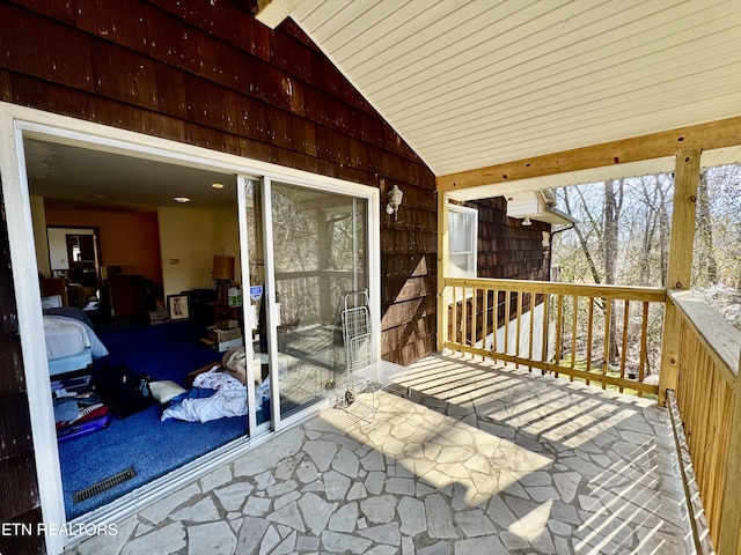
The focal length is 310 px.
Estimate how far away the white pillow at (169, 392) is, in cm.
315.8
